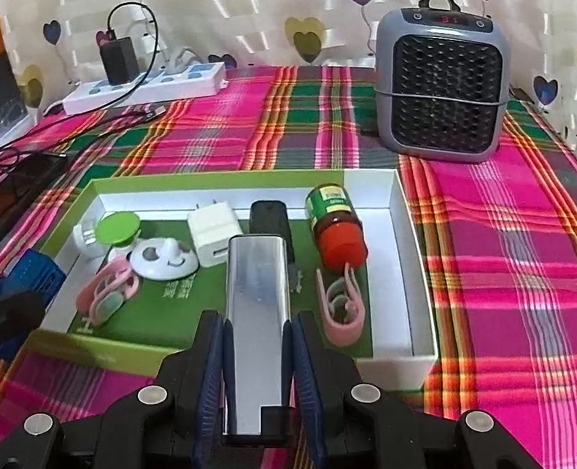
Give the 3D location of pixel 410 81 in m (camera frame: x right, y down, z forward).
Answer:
(0.100, -0.122, 0.277)

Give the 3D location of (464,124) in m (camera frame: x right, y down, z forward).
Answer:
(0.149, -0.090, 0.284)

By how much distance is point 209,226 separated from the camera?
243 mm

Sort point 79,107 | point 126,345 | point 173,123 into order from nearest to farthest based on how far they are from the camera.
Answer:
point 126,345 → point 173,123 → point 79,107

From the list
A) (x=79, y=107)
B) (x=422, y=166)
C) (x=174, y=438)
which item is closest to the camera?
(x=174, y=438)

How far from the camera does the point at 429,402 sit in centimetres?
16.8

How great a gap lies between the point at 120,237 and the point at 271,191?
111mm

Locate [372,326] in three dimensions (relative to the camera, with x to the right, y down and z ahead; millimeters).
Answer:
(47, 51, 203)

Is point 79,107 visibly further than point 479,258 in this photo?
Yes

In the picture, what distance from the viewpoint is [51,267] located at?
14.3 cm

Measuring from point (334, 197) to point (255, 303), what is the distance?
0.13m

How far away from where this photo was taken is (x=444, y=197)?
279mm

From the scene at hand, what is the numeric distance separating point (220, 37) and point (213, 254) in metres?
0.41

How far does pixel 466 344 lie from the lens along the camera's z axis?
0.622ft

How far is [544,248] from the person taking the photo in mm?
235

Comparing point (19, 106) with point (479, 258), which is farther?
point (19, 106)

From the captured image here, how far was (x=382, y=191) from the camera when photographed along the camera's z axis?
0.27 metres

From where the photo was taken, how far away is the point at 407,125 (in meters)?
0.30

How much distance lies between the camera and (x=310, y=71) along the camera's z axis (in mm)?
512

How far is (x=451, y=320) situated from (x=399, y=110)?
177mm

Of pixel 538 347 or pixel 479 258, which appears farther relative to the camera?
pixel 479 258

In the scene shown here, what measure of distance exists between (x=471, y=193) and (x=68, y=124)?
0.52 m

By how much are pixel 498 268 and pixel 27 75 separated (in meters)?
0.66
